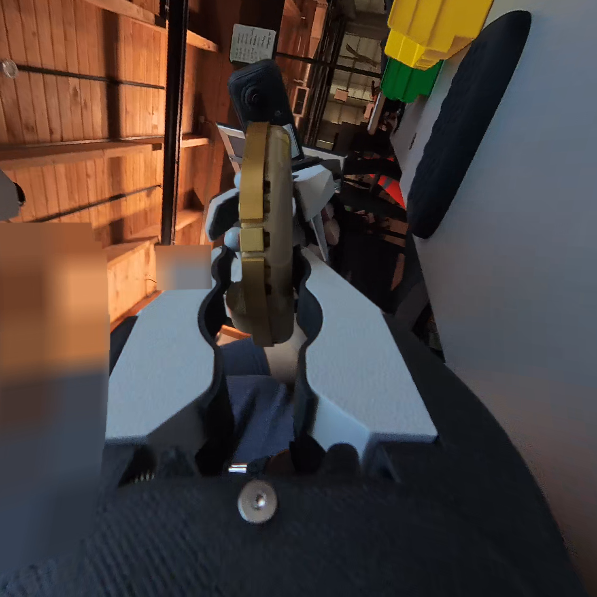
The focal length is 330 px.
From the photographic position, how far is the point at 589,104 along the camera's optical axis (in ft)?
0.478

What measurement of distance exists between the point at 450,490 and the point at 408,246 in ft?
4.253

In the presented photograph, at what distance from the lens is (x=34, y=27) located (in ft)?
7.076

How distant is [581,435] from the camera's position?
107 mm

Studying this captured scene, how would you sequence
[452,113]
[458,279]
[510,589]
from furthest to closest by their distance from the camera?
1. [452,113]
2. [458,279]
3. [510,589]

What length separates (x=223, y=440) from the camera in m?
0.269

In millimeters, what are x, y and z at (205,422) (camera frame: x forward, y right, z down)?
(73, -21, 27)

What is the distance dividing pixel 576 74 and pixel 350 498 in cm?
21.3

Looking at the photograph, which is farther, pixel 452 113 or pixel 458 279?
pixel 452 113

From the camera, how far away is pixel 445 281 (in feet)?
0.825

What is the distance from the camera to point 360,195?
1.452m

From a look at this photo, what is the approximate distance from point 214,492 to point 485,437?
0.052m

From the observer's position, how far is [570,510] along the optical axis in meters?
0.104

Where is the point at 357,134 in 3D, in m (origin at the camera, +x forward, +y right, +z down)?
(4.554, 0.813, -2.327)

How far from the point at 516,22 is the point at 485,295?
8.18 inches

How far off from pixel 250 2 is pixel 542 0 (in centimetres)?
549.8

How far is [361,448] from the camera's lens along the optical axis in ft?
0.222

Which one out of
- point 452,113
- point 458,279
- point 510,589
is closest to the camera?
point 510,589

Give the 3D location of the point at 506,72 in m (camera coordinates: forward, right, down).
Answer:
(0.240, 0.148, -0.163)

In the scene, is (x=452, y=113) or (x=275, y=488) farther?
(x=452, y=113)

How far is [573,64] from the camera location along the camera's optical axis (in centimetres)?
16.7

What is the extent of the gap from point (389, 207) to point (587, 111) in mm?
1462
